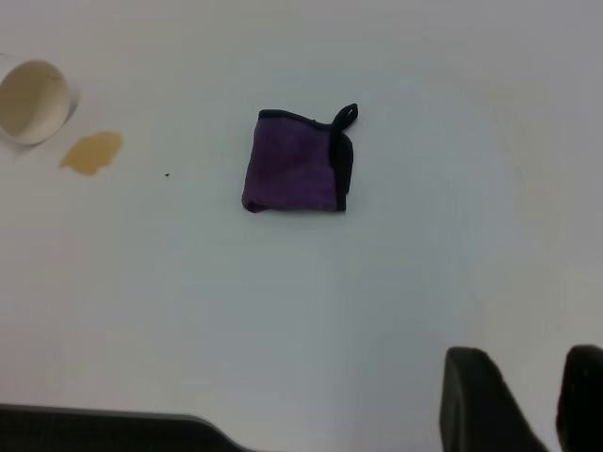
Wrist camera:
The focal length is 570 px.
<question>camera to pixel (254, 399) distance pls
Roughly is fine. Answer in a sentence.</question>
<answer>The estimated depth of pixel (254, 399) from the camera is 47 cm.</answer>
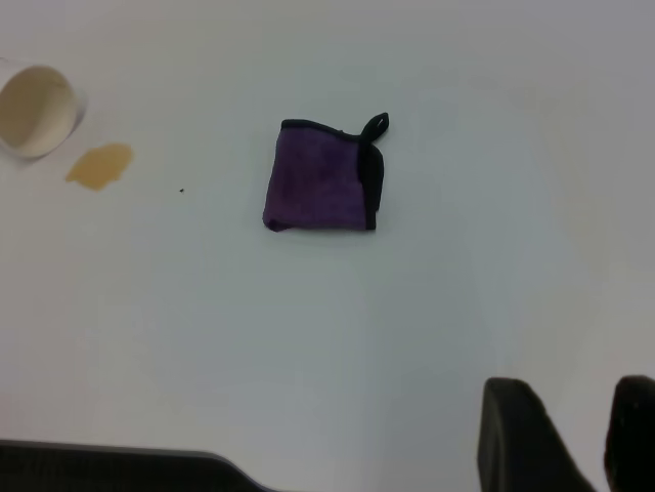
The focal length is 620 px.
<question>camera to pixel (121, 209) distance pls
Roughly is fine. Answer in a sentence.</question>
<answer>The estimated depth of pixel (121, 209) from the camera is 58 cm.</answer>
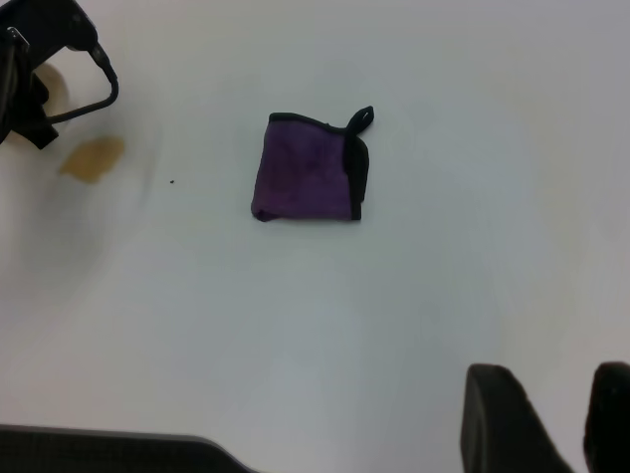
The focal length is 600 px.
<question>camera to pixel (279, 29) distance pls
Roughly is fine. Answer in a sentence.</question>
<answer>The estimated depth of pixel (279, 29) from the camera is 71 cm.</answer>
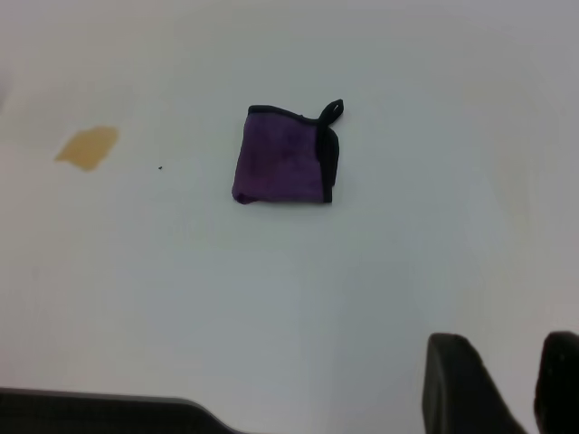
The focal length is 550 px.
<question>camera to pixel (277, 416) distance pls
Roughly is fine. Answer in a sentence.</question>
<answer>The estimated depth of pixel (277, 416) from the camera is 45 cm.</answer>
